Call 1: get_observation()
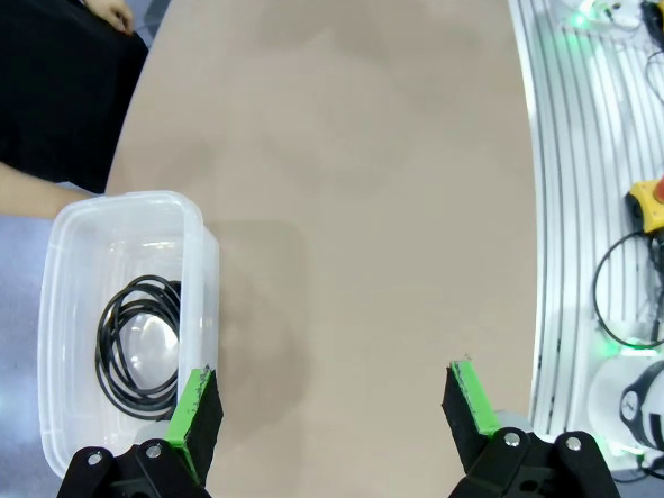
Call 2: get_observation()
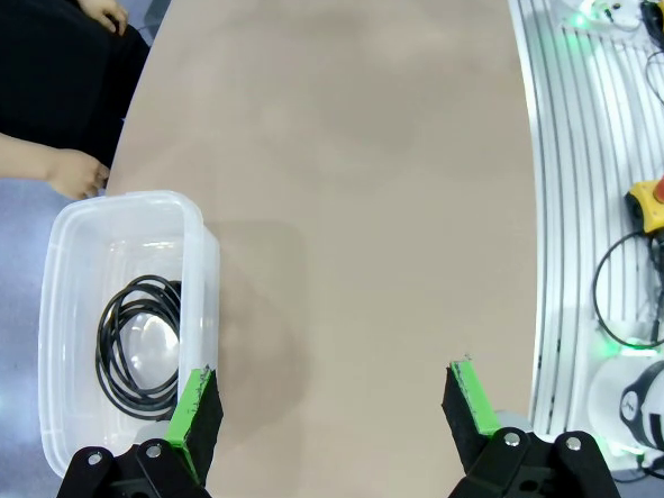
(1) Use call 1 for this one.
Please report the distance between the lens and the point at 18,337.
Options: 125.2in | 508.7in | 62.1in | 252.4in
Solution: 62.1in
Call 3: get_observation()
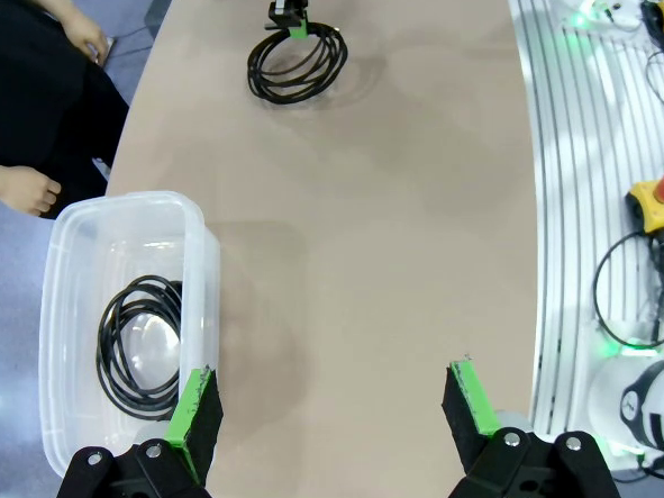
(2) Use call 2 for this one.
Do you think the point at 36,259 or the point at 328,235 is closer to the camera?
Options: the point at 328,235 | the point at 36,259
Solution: the point at 328,235
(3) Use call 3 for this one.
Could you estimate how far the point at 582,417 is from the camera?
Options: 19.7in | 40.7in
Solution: 19.7in
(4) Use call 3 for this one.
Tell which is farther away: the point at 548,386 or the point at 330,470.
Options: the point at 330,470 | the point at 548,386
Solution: the point at 548,386
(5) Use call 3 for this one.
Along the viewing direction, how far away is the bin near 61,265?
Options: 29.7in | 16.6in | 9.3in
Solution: 16.6in
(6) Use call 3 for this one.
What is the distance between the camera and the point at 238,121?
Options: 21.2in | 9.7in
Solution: 21.2in
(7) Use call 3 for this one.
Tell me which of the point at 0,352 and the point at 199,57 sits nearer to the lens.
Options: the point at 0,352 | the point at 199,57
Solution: the point at 199,57
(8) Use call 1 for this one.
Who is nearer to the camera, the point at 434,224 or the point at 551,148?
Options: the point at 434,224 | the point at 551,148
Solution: the point at 434,224
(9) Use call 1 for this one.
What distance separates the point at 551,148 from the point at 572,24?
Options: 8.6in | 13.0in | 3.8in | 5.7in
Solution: 13.0in
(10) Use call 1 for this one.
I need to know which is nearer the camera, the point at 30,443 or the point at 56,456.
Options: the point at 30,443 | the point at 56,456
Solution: the point at 56,456
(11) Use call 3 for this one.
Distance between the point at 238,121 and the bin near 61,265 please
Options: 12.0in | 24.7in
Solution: 12.0in
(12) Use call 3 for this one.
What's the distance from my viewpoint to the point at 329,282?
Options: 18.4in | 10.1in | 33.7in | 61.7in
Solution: 18.4in
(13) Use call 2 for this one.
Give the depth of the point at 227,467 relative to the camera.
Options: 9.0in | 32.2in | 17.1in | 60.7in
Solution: 17.1in
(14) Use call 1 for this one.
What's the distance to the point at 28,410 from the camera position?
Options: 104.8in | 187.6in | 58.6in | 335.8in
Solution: 58.6in
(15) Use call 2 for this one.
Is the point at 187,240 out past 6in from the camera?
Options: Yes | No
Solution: Yes
